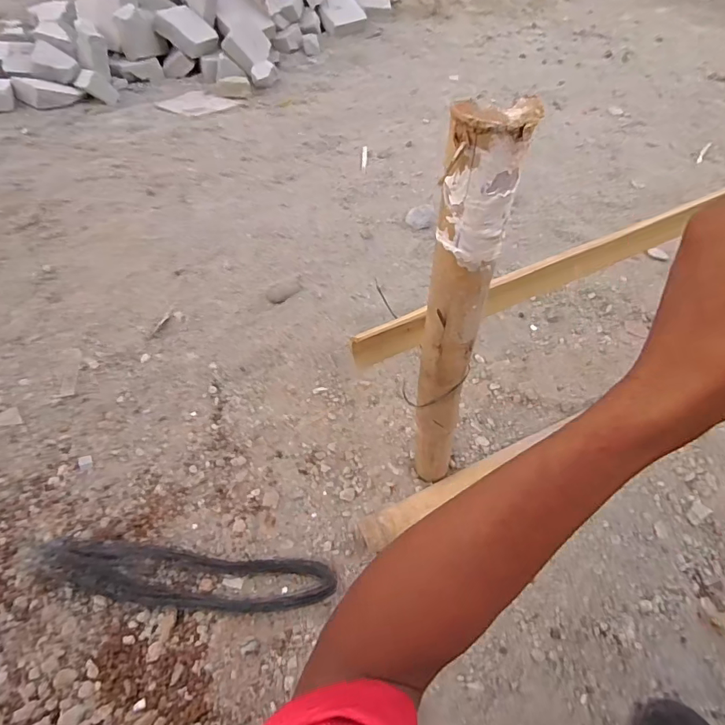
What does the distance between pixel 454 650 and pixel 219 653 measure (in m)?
0.469

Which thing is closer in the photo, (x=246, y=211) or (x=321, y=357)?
(x=321, y=357)

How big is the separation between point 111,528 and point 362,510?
1.329 feet

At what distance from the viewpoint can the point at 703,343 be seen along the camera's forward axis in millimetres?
184

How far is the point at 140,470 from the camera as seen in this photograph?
80.3 cm

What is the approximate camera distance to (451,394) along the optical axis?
0.552m

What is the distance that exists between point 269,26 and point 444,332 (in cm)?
257.4

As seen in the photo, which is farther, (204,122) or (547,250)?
(204,122)

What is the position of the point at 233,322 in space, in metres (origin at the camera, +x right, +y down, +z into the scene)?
(-0.273, -0.085, 0.966)

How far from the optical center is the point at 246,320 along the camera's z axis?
0.964 m

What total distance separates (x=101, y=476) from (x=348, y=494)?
434mm

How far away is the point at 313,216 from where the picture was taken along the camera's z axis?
120.8cm

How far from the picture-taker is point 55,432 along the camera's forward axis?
2.783 feet

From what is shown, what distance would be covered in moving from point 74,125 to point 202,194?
823mm

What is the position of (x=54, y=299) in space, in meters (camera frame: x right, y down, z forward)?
(-0.742, -0.153, 1.097)

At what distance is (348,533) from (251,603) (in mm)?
166

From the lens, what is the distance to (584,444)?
213 millimetres

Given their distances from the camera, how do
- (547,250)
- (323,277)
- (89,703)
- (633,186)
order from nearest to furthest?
(89,703)
(323,277)
(547,250)
(633,186)

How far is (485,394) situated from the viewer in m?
0.847

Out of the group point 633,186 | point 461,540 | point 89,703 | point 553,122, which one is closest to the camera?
point 461,540

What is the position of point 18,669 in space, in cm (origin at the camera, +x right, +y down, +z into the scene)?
(-47.0, 41.9, 62.1)

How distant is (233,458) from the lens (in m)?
0.798

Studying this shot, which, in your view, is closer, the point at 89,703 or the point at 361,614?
the point at 361,614
